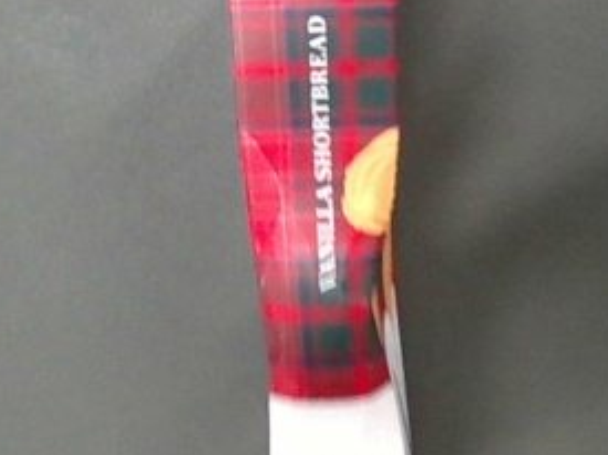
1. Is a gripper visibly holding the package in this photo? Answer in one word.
No
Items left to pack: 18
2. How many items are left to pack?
There are 18 items left to pack.
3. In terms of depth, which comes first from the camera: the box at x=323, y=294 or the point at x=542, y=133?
The box at x=323, y=294.
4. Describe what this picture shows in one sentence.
A narrow tartan-patterned package of vanilla shortbread with a white end is seen against a plain dark grey surface.
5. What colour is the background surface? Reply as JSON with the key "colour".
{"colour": "grey"}
